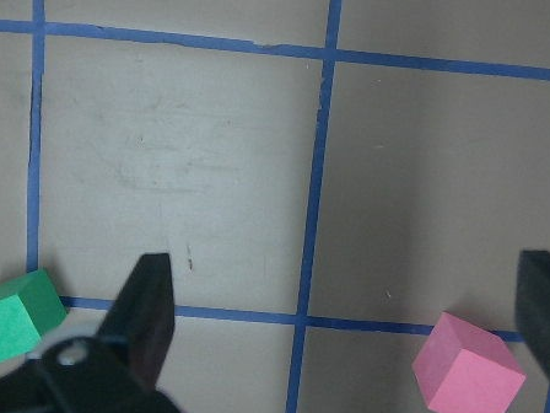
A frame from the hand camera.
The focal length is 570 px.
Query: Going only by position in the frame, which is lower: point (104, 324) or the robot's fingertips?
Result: point (104, 324)
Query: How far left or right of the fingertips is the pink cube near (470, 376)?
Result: 11.8 cm right
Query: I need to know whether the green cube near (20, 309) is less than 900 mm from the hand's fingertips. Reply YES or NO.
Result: YES
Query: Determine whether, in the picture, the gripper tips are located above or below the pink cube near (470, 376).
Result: above
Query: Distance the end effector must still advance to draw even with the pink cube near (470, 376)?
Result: ~26.5 cm
